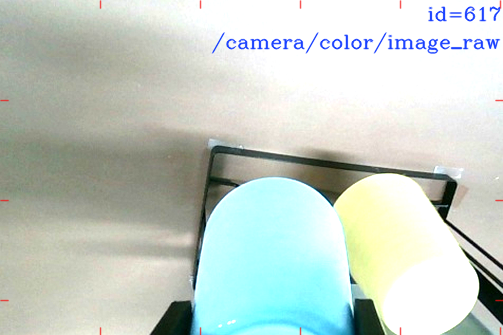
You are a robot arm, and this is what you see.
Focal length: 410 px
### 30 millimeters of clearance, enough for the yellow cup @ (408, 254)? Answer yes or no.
No

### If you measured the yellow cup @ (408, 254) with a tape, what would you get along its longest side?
Approx. 107 millimeters

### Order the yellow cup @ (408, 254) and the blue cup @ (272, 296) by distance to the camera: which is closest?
The blue cup

